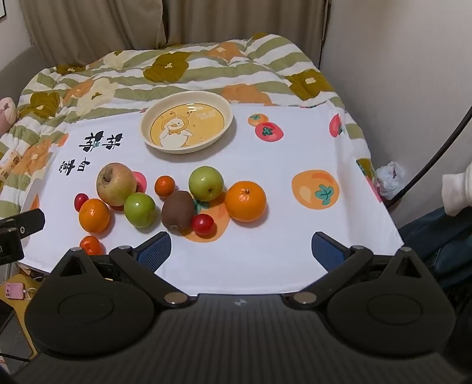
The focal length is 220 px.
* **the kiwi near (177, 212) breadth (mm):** 49
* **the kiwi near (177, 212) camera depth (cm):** 30.3
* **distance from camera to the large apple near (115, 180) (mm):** 303
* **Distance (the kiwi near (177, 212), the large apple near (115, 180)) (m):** 0.114
